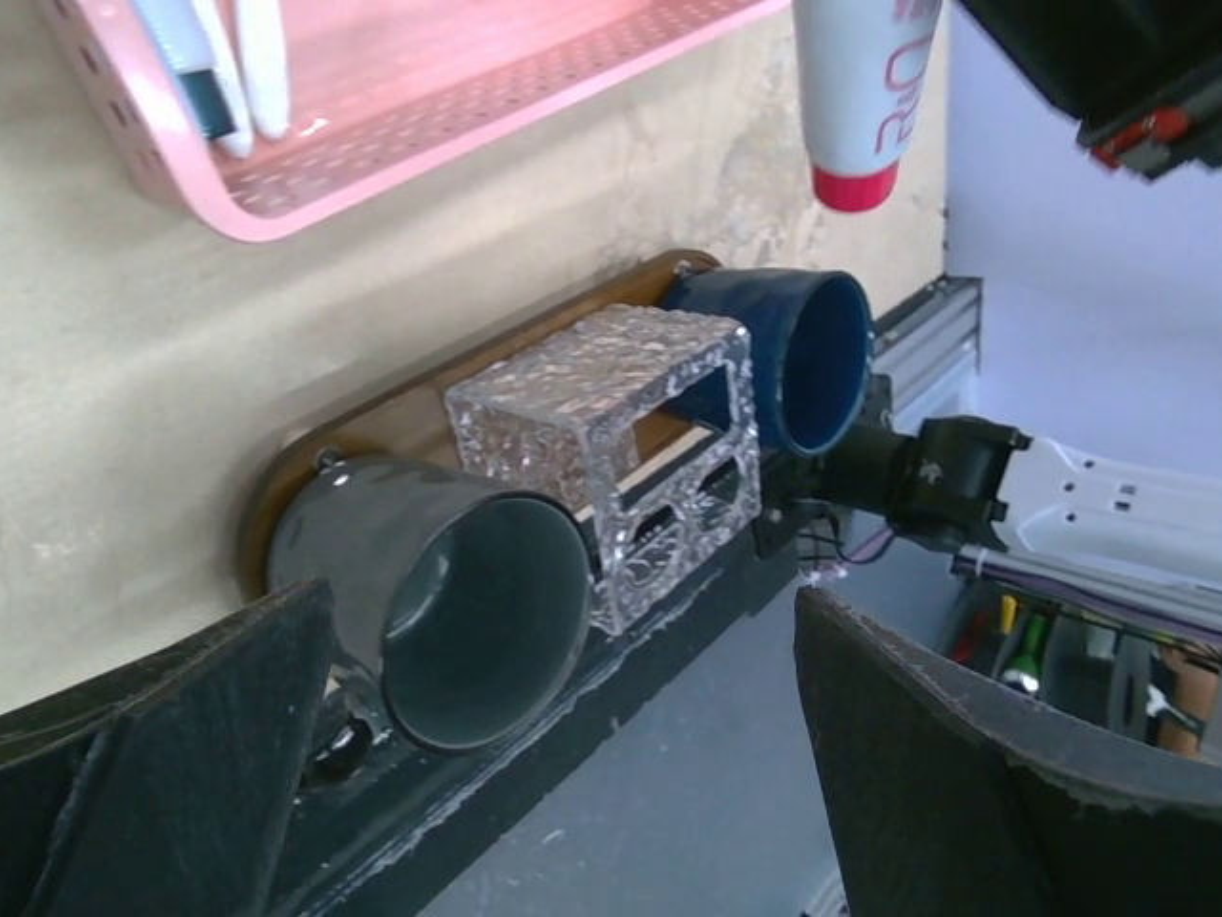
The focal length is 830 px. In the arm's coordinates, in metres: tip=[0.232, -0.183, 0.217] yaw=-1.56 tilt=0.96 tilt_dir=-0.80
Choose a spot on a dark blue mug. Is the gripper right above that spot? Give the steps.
Dark blue mug: pixel (808, 383)
Spot straight below the gripper: (156, 429)
Gap right in the image ≈ 0.297 m
Gap up in the image ≈ -0.003 m
Image right, in the arm's axes = (cos(yaw), sin(yaw)) = (cos(-1.56), sin(-1.56)) = (0.011, -1.000)
Image up, in the arm's axes = (-sin(yaw), cos(yaw)) = (1.000, 0.011)
Move = gap right × image right + gap up × image up = 0.297 × (0.011, -1.000) + (-0.003) × (1.000, 0.011) = (0.000, -0.297) m
New position = tip + move = (0.232, -0.183) + (0.000, -0.297) = (0.232, -0.480) m
Length of the move = √(0.000² + (-0.297)²) = 0.297 m
Lined up (within 0.02 m)? 0.297 ≥ 0.02, so no
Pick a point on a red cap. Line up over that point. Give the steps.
Red cap: pixel (852, 191)
Spot straight below the gripper: (156, 429)
Gap right in the image ≈ 0.150 m
Gap up in the image ≈ 0.080 m
Image right, in the arm's axes = (cos(yaw), sin(yaw)) = (cos(-1.56), sin(-1.56)) = (0.011, -1.000)
Image up, in the arm's axes = (-sin(yaw), cos(yaw)) = (1.000, 0.011)
Move = gap right × image right + gap up × image up = 0.150 × (0.011, -1.000) + 0.080 × (1.000, 0.011) = (0.082, -0.149) m
New position = tip + move = (0.232, -0.183) + (0.082, -0.149) = (0.314, -0.332) m
Length of the move = √(0.082² + (-0.149)²) = 0.170 m
Already lined up (within 0.02 m)? 0.170 ≥ 0.02, so no
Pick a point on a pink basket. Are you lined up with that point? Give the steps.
Pink basket: pixel (421, 75)
Spot straight below the gripper: (156, 429)
Gap right in the image ≈ 0.111 m
Gap up in the image ≈ 0.131 m
Image right, in the arm's axes = (cos(yaw), sin(yaw)) = (cos(-1.56), sin(-1.56)) = (0.011, -1.000)
Image up, in the arm's axes = (-sin(yaw), cos(yaw)) = (1.000, 0.011)
Move = gap right × image right + gap up × image up = 0.111 × (0.011, -1.000) + 0.131 × (1.000, 0.011) = (0.132, -0.110) m
New position = tip + move = (0.232, -0.183) + (0.132, -0.110) = (0.364, -0.293) m
Length of the move = √(0.132² + (-0.110)²) = 0.172 m
Lined up (within 0.02 m)? 0.172 ≥ 0.02, so no
